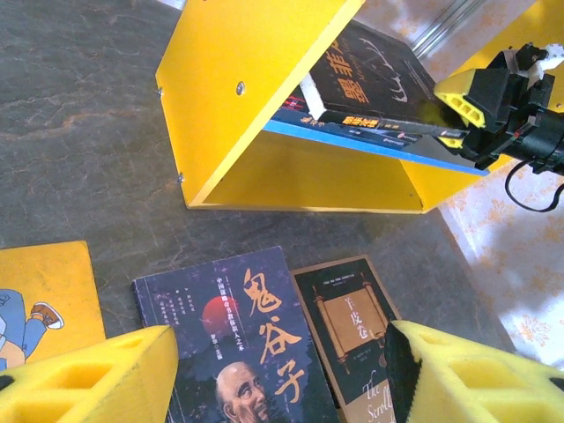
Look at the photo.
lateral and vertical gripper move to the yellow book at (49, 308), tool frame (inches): 6 to the left / 4 down
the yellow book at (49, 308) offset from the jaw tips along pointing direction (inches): 4
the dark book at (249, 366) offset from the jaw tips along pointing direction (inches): 6
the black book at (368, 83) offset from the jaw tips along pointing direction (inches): 11
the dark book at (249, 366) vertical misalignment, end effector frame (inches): 7 down
